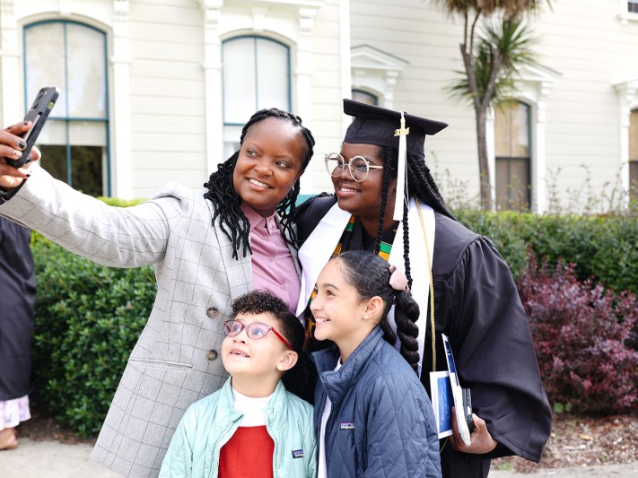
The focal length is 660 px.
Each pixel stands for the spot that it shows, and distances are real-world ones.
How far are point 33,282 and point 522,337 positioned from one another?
3923 mm

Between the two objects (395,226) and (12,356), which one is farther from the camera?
(12,356)

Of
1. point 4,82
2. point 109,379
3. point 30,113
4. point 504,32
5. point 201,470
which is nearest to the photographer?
point 30,113

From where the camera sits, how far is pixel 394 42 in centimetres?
1220

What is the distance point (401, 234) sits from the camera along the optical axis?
2.48m

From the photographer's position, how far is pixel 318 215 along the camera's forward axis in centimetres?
292

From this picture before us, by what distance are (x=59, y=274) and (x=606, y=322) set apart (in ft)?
14.3

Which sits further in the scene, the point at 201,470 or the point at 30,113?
the point at 201,470

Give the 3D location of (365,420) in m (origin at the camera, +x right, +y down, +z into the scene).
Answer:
(0.15, 0.60, 2.20)

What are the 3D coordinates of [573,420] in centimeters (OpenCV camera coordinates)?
(207, 147, 543)

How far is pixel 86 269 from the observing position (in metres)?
5.01

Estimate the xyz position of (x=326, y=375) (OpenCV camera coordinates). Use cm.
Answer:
(2, 46, 226)

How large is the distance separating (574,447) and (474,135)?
8.66m

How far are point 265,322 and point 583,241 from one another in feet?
18.2

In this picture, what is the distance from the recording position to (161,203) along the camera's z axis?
237 centimetres

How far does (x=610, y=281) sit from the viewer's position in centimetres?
674

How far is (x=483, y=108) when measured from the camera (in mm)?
11903

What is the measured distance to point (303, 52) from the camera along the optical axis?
9.73m

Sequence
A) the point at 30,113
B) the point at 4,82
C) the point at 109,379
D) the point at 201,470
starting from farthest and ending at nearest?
the point at 4,82 → the point at 109,379 → the point at 201,470 → the point at 30,113

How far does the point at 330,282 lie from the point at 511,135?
12.4 m

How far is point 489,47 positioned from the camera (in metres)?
12.1

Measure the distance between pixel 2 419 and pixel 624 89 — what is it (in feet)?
44.8

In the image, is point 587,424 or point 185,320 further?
point 587,424
